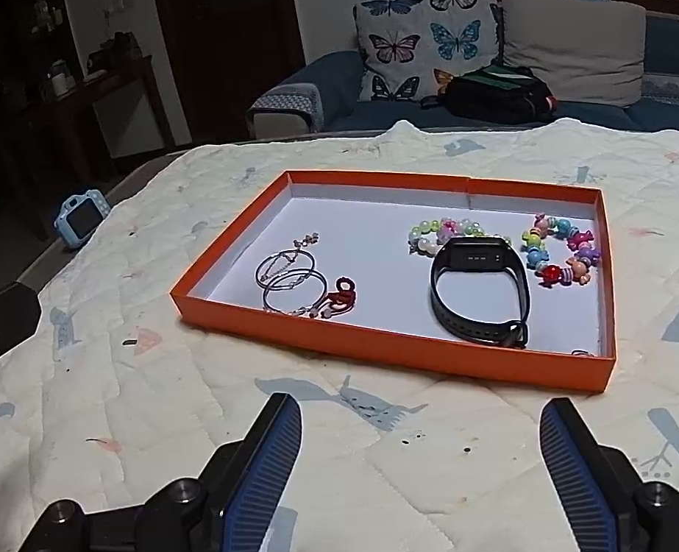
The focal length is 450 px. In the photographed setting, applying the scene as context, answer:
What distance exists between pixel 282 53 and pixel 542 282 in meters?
2.301

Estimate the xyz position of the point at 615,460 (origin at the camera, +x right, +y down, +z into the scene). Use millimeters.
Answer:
(56, 39, 75)

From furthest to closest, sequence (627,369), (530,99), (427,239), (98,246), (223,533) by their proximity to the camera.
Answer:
(530,99)
(98,246)
(427,239)
(627,369)
(223,533)

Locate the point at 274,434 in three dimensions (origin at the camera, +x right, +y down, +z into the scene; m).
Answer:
(-0.016, 0.037, 0.101)

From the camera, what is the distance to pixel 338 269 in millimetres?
353

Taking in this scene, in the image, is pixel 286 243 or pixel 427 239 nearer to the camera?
pixel 427 239

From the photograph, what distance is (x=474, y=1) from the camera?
155.7 centimetres

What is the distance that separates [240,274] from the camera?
1.227 ft

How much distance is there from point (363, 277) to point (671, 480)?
24.8 centimetres

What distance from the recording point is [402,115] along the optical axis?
1.612 meters

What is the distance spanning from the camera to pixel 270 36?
7.093ft

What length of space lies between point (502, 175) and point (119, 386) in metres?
0.391

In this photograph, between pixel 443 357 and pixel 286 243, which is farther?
pixel 286 243

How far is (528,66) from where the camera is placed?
62.08 inches

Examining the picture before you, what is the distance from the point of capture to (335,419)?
0.247 m

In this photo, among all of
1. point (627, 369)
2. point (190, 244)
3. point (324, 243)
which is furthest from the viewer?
point (190, 244)

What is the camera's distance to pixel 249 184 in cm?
51.8

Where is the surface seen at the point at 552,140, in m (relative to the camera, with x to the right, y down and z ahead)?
(0.236, -0.156, 0.455)

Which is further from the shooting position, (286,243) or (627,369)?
(286,243)

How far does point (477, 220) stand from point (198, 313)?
0.773ft

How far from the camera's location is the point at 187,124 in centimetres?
262.5

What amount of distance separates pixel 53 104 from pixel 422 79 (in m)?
1.823

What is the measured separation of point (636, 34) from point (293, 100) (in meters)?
1.392
